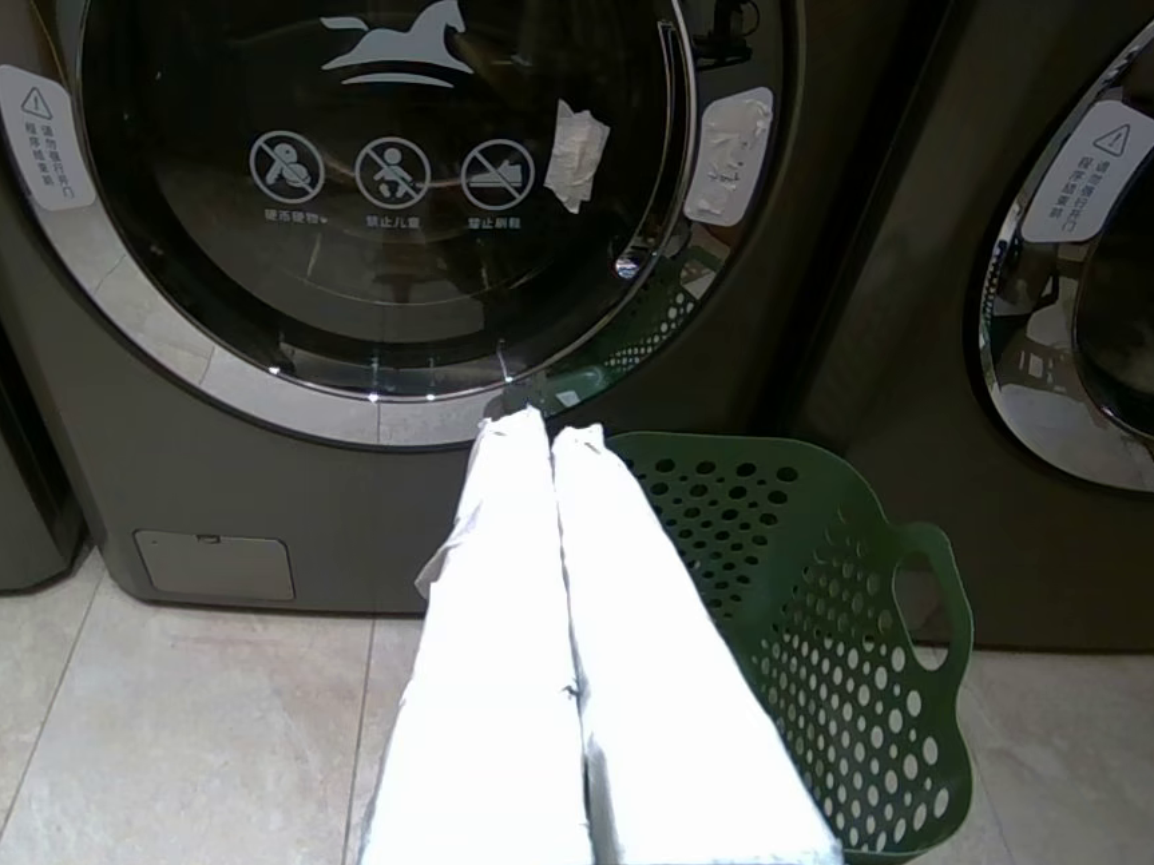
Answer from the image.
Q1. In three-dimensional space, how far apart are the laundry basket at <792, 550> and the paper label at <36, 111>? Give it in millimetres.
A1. 729

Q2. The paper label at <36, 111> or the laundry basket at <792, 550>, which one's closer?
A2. paper label

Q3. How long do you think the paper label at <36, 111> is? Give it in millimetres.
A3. 90

